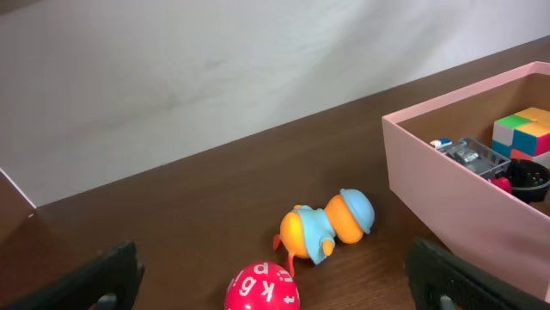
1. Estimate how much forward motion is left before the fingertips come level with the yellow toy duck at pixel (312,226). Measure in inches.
about 6.1 in
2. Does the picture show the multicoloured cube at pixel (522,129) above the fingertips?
yes
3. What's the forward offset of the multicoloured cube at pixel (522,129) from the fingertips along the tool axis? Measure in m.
about 0.210 m
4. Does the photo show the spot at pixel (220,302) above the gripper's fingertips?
no
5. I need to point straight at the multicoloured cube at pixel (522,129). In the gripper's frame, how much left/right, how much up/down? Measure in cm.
right: 26.6 cm, down: 3.4 cm
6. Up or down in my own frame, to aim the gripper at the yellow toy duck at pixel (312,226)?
down
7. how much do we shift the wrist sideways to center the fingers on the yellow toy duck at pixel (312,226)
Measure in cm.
right: 3.8 cm
